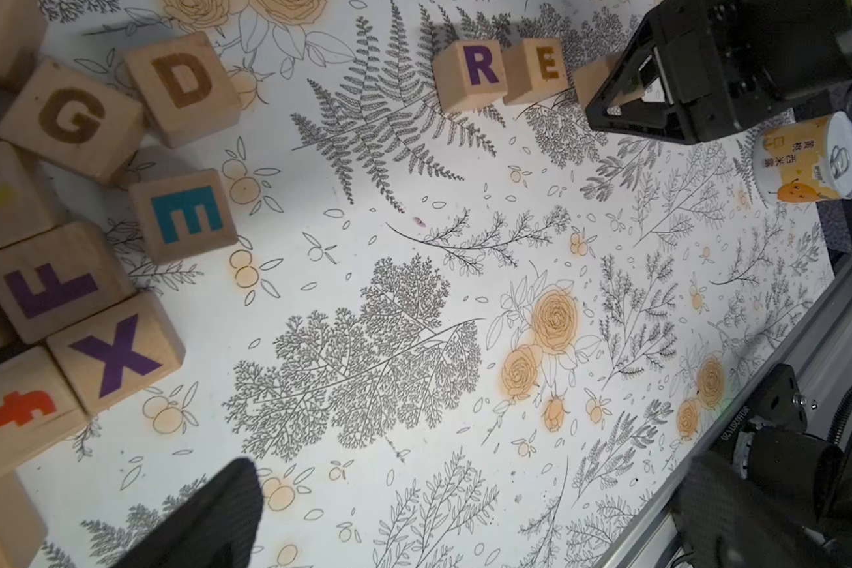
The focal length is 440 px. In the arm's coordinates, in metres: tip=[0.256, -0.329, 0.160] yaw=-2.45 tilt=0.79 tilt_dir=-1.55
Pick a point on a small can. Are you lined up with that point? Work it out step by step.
Small can: pixel (807, 156)
Spot straight below the gripper: (314, 370)
Gap right in the image: about 0.408 m
Gap up in the image: about 0.143 m
Image right, in the arm's axes = (cos(yaw), sin(yaw)) = (cos(-2.45), sin(-2.45)) = (-0.770, -0.638)
Image up, in the arm's axes = (-sin(yaw), cos(yaw)) = (0.638, -0.770)
Move = gap right * image right + gap up * image up = 0.408 * (-0.770, -0.638) + 0.143 * (0.638, -0.770) = (-0.223, -0.370) m
Goal = tip + move = (0.256, -0.329) + (-0.223, -0.370) = (0.033, -0.699) m
Distance to move = sqrt((-0.223)^2 + (-0.370)^2) = 0.432 m
Lined up (within 0.02 m)? 0.432 >= 0.02, so no
